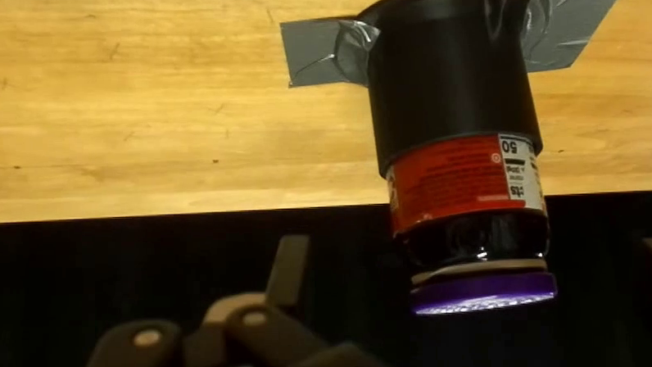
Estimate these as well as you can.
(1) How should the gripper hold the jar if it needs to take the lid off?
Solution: Grip the lid's rim firmly and twist.
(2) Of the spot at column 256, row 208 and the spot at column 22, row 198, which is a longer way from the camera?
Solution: The spot at column 256, row 208 sits farther back.
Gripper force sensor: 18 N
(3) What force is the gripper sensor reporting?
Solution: The gripper sensor is reporting a force of 18 N.
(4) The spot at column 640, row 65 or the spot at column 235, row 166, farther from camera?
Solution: The spot at column 235, row 166 is the more distant one.
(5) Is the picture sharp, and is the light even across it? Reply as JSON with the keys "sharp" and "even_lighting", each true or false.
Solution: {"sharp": false, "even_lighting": false}
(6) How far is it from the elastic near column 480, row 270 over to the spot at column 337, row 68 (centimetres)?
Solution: The distance is about 14.5 centimetres.
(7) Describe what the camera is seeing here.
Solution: A jar with a red and white label and a purple lid sits in a black holder, which is fixed to a light wooden surface with silver tape. The area beyond the wood is very dark. Part of a dark gripper shows at the bottom of the view.
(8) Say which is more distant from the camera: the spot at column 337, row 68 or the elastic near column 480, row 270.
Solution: The more distant is the spot at column 337, row 68.
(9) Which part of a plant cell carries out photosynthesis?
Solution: The chloroplast
